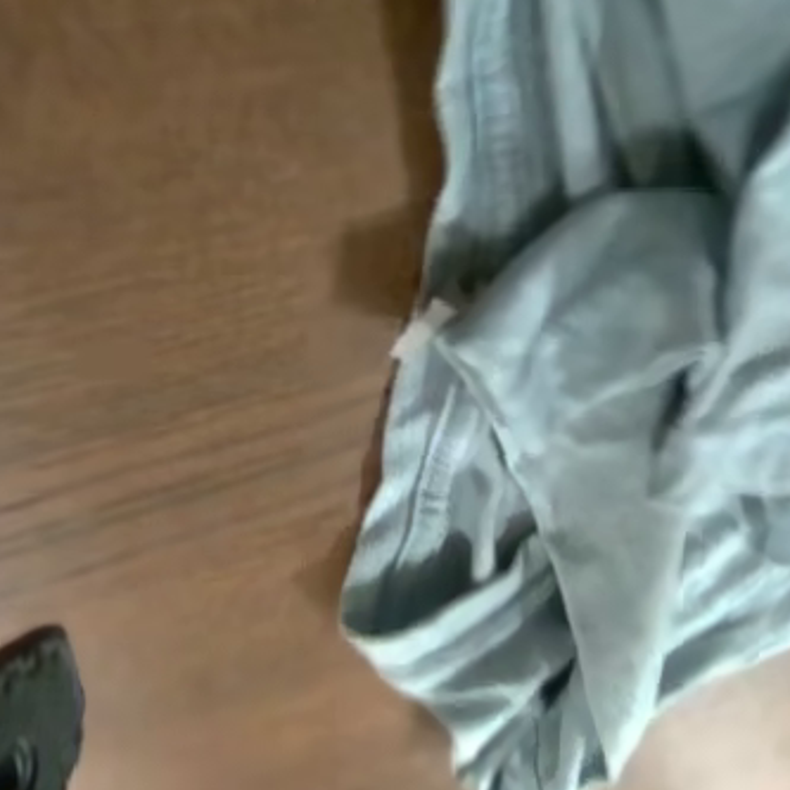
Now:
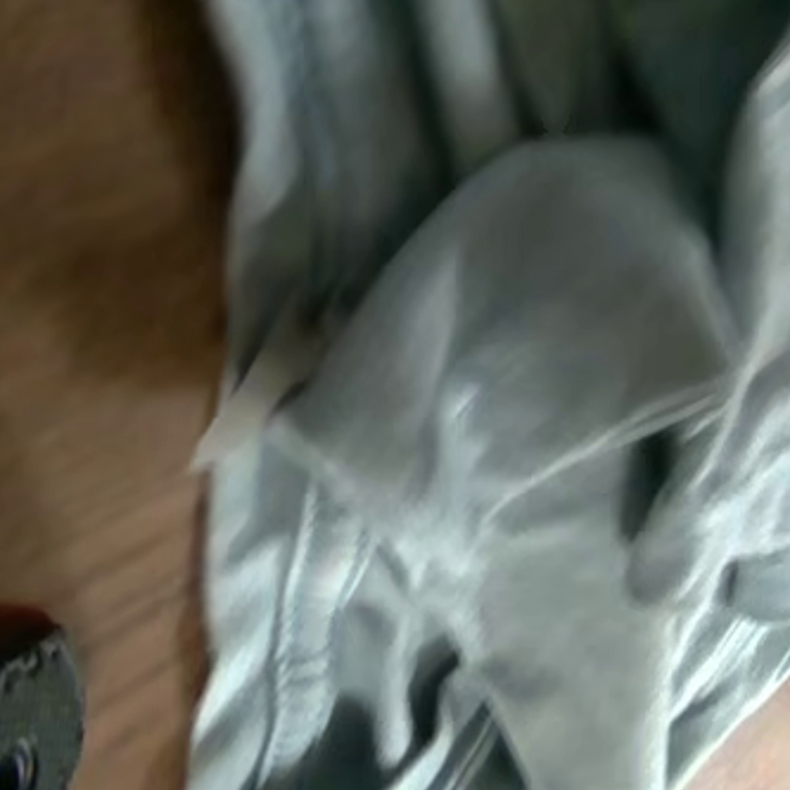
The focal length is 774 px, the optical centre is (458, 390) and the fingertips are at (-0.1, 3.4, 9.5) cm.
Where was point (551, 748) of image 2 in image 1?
[589, 597]
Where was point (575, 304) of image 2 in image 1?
[623, 294]
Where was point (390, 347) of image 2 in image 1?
[508, 303]
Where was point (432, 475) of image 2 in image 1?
[526, 383]
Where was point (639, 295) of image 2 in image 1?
[666, 294]
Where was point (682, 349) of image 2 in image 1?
[685, 330]
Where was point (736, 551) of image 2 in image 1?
[736, 483]
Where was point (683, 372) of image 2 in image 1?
[683, 344]
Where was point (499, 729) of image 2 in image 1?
[556, 581]
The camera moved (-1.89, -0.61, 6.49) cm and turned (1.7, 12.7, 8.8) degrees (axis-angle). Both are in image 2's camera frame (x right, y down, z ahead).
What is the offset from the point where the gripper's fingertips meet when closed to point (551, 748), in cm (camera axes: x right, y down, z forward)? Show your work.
Same point in image 1: (589, 597)
Lens distortion: small
Without the rotation = (589, 597) rotated by (-1.7, -12.7, -8.8) degrees = (449, 609)
Parallax in y = 609 - 748 = -139 px
Pixels from centre = 609 - 390 = 219 px
Depth = (focal length * move down - pixels from centre * move ahead) / parallax = (774 * (-0.61) - 219 * 6.49) / (-139) = (-472.14 - 1421.31) / (-139) = -1893.45 / (-139) = 13.6 cm
Right of the camera = (x - centre x) * depth / focal length = (551 - 458) * 13.6 / 774 = 1.6 cm
Down from the camera = (y - centre y) * depth / focal length = (748 - 390) * 13.6 / 774 = 6.3 cm
Offset = (right, down, depth) - fingertips = (1.6, 6.3, 13.6) - (-0.1, 3.4, 9.5) = (1.7, 2.9, 4.1) cm
Between the fingers? no
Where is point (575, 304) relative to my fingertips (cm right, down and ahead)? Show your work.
Same point in image 1: (623, 294)
Lens distortion: small
Without the rotation = (623, 294) rotated by (-1.7, -12.7, -8.8) degrees = (435, 308)
Parallax in x = 435 - 575 = -140 px
Pixels from centre = 435 - 458 = -23 px
Depth = (focal length * move right - pixels from centre * move ahead) / parallax = (774 * (-1.89) - (-23) * 6.49) / (-140) = (-1462.86 - (-149.27)) / (-140) = -1313.59 / (-140) = 9.4 cm
Right of the camera = (x - centre x) * depth / focal length = (575 - 458) * 9.4 / 774 = 1.4 cm
Down from the camera = (y - centre y) * depth / focal length = (304 - 390) * 9.4 / 774 = -1.0 cm
Offset = (right, down, depth) - fingertips = (1.4, -1.0, 9.4) - (-0.1, 3.4, 9.5) = (1.5, -4.4, -0.1) cm
Between the fingers? no
